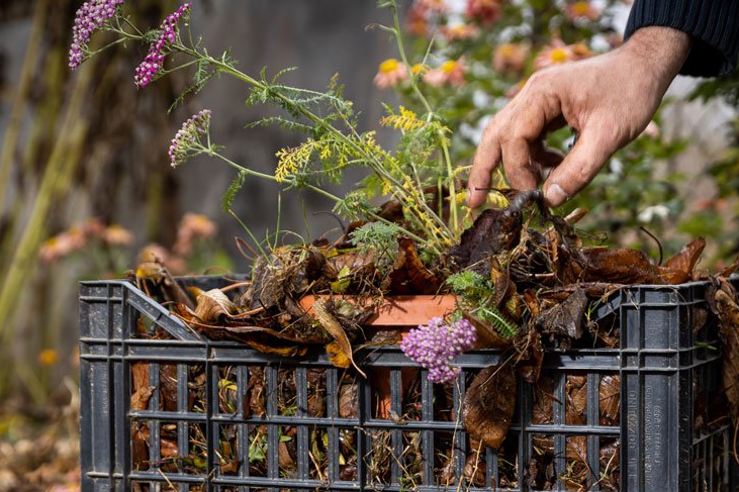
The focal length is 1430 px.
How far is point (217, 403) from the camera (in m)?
0.95
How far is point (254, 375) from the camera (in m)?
0.95
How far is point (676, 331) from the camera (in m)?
0.87
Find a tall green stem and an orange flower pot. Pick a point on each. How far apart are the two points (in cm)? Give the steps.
Tall green stem: pixel (31, 232), depth ≈ 202.8 cm
Orange flower pot: pixel (393, 308), depth ≈ 92.2 cm
Gap across the image ≈ 54.8 cm
Depth gap = 202.8 − 92.2 = 110.6 cm
Straight-line distance = √(gap across the image² + depth gap²) = √(54.8² + 110.6²) = 123.4 cm
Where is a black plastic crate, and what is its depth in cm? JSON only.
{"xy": [408, 438], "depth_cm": 92.3}
